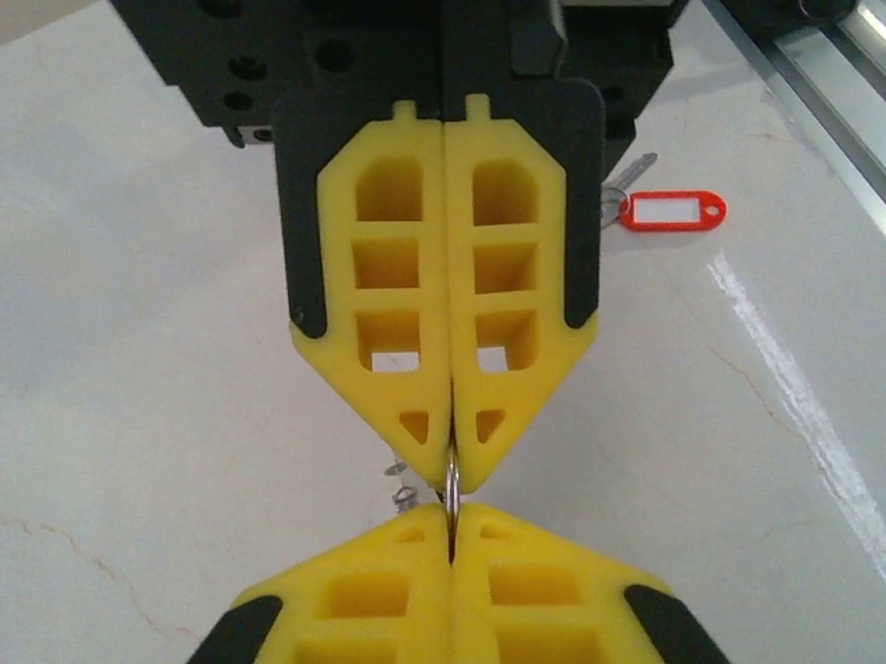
The red-tagged key lies to the gripper's right.
For the jaws to point directly at the red-tagged key, the camera frame direction is up.
The distance between the camera and the red-tagged key comes out to two hundred sixty-six millimetres.
